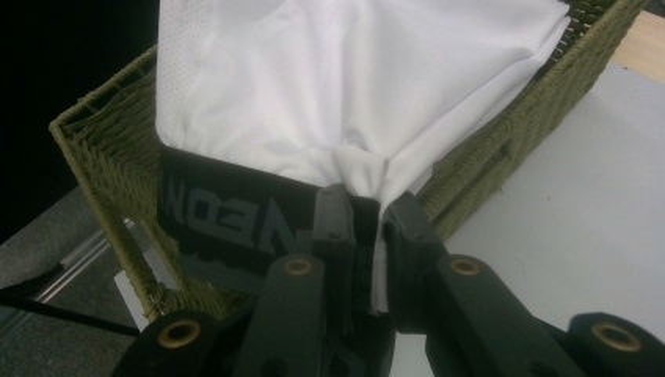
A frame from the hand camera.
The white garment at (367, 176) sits 4 in from the camera.
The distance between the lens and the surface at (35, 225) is 47 in.
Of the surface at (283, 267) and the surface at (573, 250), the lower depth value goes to the surface at (283, 267).
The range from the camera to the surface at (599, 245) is 10 in.
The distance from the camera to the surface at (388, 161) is 4 in.
